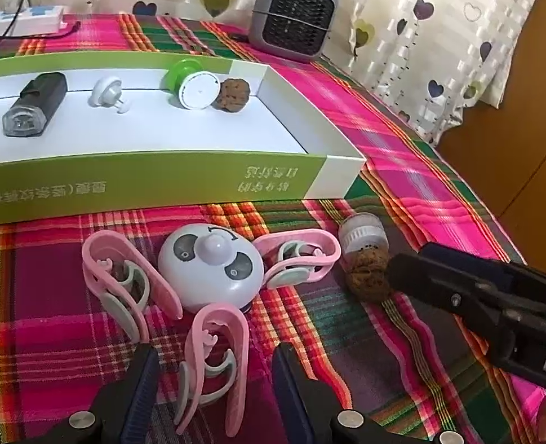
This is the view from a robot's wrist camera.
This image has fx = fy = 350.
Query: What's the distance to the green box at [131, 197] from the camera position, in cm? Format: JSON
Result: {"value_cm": 15.7}
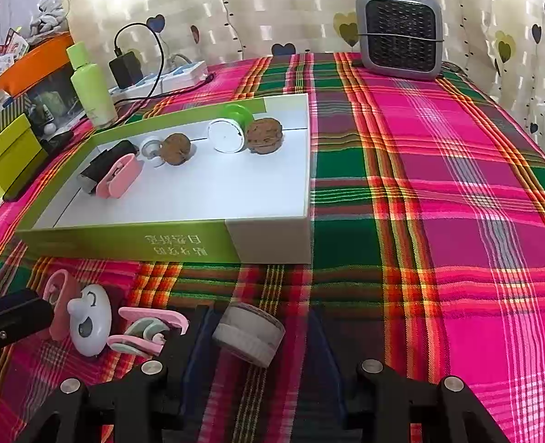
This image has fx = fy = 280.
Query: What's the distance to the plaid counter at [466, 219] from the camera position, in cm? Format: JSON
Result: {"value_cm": 14.8}
